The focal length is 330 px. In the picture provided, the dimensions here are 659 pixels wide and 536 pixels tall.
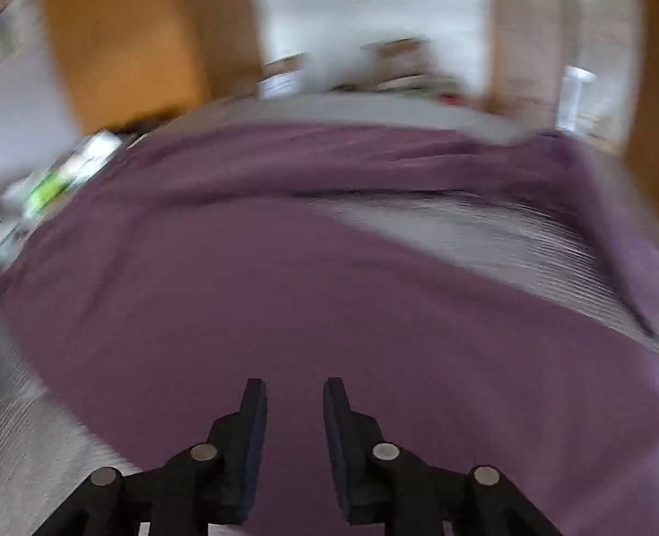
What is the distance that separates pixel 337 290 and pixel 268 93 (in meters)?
1.426

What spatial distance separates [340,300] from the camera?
211mm

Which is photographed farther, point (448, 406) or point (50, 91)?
point (50, 91)

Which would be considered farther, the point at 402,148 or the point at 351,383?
the point at 402,148

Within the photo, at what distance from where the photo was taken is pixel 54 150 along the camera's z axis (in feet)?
3.661

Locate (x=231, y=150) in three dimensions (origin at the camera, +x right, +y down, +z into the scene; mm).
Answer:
(-114, -145, 373)

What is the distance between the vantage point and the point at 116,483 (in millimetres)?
53

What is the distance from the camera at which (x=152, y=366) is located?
6.99 inches

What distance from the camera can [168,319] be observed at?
20.5 cm

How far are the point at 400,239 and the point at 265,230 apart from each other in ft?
0.355

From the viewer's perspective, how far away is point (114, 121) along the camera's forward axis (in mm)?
1125

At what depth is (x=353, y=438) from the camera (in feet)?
0.269

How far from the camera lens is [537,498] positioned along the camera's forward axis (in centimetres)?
11.0

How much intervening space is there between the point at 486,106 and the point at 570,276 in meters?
1.307

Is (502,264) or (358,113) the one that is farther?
(358,113)

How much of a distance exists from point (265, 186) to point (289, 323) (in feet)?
0.530

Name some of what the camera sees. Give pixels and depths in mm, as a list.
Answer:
- silver cover (490,240): 253 mm
- trousers (245,311): 207 mm

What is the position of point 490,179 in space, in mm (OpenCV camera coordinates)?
(165, -93, 305)
